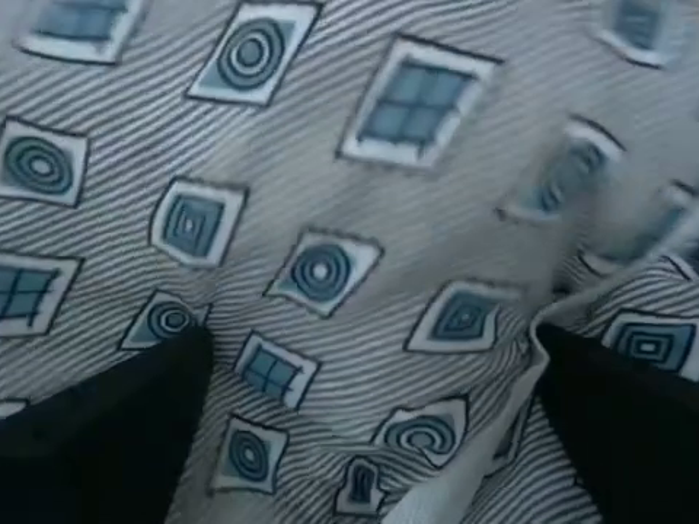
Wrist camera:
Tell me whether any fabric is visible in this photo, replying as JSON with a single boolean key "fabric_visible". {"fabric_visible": true}
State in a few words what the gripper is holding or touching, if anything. Patterned, striped fabric
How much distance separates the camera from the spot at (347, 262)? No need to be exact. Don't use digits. ten centimetres
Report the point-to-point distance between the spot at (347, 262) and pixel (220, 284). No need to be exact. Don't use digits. three centimetres
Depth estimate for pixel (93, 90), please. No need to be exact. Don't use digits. ten centimetres
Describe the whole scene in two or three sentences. A pale grey fabric with thin dark stripes fills the view, printed with white-bordered four-sided shapes containing blue-grey rings, nested squares and window-like grids. Two dark gripper fingers reach in from the lower left and lower right, and the cloth is creased around them, with a folded edge near the right finger. Parts of the image are blurry.
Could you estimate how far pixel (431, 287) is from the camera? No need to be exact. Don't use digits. ten centimetres
